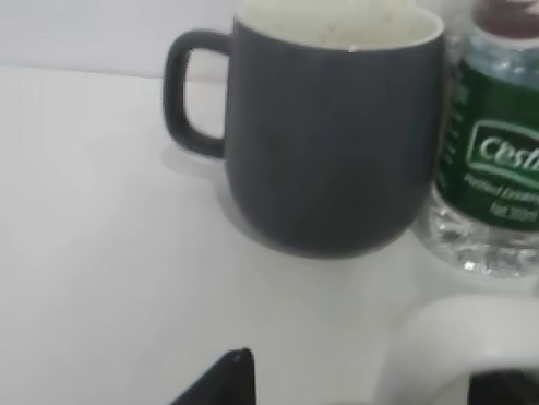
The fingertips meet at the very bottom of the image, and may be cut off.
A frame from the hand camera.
Check the distance from my fingertips to the dark grey mug at pixel [326, 119].
a. 17.6 centimetres
b. 9.6 centimetres
b.
